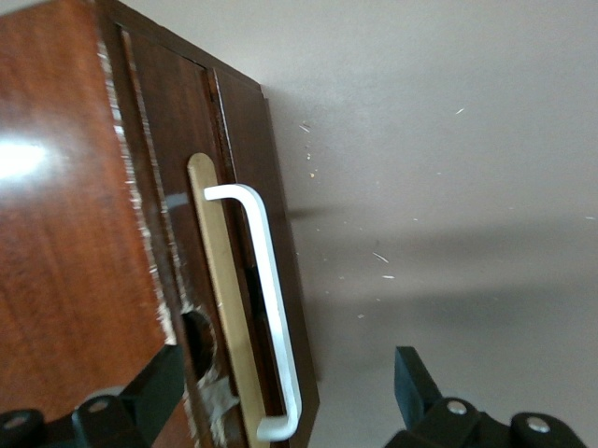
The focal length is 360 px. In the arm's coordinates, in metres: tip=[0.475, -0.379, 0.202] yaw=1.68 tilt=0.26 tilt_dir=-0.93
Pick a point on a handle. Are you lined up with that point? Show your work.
Handle: at (275, 428)
Going straight down, the gripper lands at: (336, 246)
Error right in the image ≈ -0.018 m
Error up in the image ≈ -0.074 m
Image right, in the arm's axes = (cos(yaw), sin(yaw)) = (cos(1.68), sin(1.68)) = (-0.109, 0.994)
Image up, in the arm's axes = (-sin(yaw), cos(yaw)) = (-0.994, -0.109)
Move = error right · image right + error up · image up = -0.018 · (-0.109, 0.994) + (-0.074) · (-0.994, -0.109) = (0.076, -0.010) m
New position = tip + move = (0.475, -0.379) + (0.076, -0.010) = (0.551, -0.389) m
Length of the move = √(0.076² + (-0.010)²) = 0.077 m
Lined up (within 0.02 m)? 0.077 ≥ 0.02, so no
